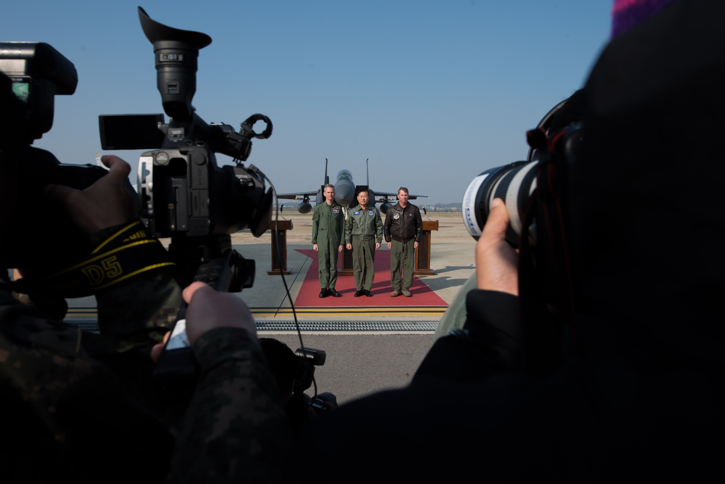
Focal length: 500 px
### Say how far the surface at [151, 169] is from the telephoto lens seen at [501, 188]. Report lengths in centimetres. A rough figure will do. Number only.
48

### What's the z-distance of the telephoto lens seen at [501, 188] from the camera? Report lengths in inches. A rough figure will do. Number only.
23

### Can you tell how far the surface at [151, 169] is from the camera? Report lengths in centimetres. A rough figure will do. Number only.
70

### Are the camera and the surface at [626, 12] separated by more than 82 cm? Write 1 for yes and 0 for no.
0

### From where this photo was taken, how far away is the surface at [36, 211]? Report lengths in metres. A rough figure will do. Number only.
0.66

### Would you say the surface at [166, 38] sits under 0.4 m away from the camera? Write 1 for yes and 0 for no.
0

